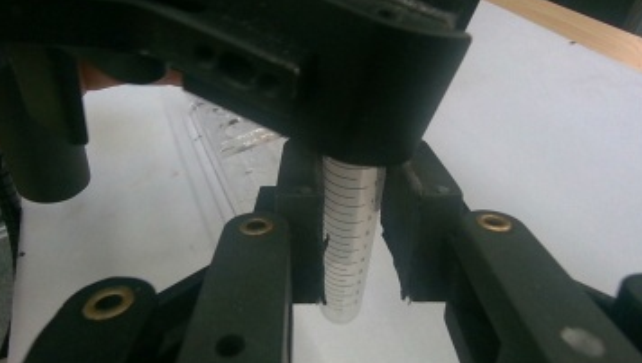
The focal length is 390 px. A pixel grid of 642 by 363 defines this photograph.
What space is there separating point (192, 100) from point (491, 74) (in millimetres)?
270

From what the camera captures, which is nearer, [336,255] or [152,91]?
[336,255]

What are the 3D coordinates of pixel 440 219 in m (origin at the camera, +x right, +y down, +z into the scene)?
(0.023, 0.007, 0.077)

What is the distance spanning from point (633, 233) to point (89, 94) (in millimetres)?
440

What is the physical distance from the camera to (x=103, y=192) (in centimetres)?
27.9

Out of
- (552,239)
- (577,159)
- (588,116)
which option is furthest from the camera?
(588,116)

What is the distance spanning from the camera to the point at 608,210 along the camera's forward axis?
23.8cm

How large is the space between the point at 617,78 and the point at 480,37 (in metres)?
0.127

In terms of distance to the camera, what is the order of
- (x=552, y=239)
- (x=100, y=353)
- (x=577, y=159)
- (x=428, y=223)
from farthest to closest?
(x=577, y=159)
(x=552, y=239)
(x=428, y=223)
(x=100, y=353)

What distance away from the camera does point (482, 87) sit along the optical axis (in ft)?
1.095

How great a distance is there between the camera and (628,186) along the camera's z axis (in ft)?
0.816

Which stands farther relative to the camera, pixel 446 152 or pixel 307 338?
pixel 446 152

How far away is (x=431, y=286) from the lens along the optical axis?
82mm

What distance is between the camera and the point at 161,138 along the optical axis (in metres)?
0.316

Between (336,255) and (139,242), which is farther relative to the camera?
(139,242)

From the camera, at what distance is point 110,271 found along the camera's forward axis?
0.766 feet

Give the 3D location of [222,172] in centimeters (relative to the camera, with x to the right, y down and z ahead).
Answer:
(-7.0, -0.7, 28.3)

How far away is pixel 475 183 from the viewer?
0.853 feet

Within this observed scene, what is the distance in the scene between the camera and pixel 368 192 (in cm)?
9.1

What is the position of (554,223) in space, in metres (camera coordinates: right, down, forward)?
(0.140, 0.025, 0.234)

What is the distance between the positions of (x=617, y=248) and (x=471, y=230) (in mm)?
207

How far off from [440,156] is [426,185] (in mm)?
213

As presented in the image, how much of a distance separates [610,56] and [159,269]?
0.456 m
